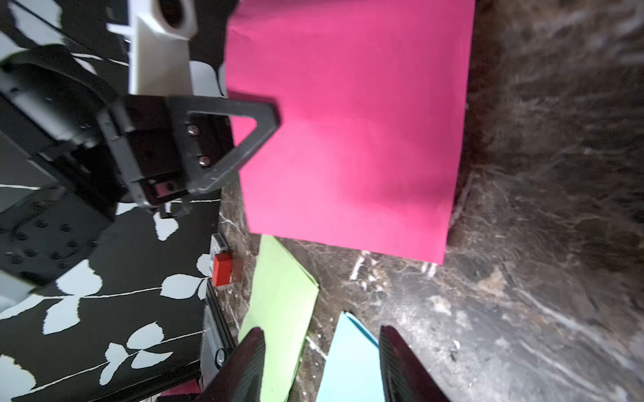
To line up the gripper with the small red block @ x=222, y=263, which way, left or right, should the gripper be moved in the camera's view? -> left
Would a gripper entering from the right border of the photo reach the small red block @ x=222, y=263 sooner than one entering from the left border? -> no
